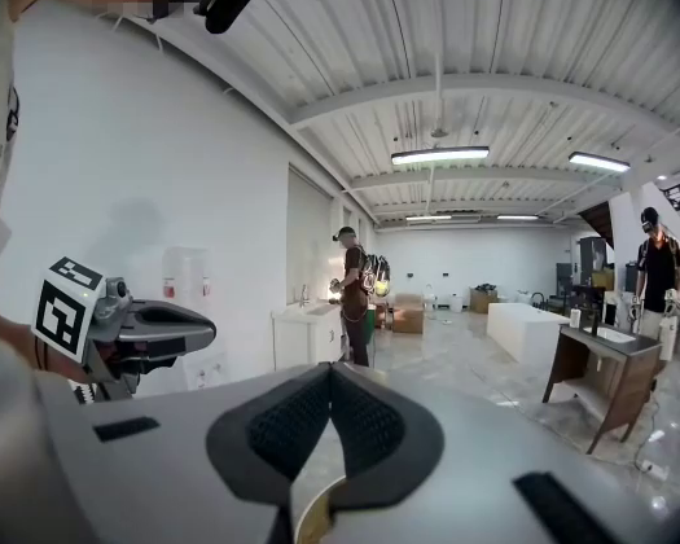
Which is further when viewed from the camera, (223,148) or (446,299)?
(446,299)

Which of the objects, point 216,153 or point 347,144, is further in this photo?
point 347,144

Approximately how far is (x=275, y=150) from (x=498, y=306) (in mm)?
4409

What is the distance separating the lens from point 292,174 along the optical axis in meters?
2.450

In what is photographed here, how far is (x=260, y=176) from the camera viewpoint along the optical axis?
172.6cm

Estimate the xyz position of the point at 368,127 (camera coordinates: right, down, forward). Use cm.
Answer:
(37.6, -181.4, 212.5)

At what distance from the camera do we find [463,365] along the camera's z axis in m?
2.284

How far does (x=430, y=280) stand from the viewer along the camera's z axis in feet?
18.339

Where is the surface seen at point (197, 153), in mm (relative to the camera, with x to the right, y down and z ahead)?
(-1024, -859, 1084)

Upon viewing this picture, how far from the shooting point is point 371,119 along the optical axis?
1981 mm

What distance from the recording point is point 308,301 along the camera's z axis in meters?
2.598

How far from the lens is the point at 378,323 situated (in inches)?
161.94

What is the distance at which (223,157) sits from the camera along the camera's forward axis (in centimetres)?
130.0

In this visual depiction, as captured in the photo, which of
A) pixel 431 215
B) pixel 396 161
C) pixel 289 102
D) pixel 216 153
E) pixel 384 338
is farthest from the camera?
pixel 431 215

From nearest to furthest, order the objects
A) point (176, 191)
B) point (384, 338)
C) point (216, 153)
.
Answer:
point (176, 191) → point (216, 153) → point (384, 338)

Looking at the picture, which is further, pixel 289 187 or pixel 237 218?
pixel 289 187

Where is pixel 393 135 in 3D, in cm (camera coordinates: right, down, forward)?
(72.8, -182.3, 226.9)

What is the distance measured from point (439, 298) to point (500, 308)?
257.0cm

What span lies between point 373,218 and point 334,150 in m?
2.862

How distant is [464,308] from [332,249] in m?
4.747

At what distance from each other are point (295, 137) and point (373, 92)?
1.023 metres

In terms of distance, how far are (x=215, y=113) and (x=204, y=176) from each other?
0.605 metres

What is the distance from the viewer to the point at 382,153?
273.0 centimetres
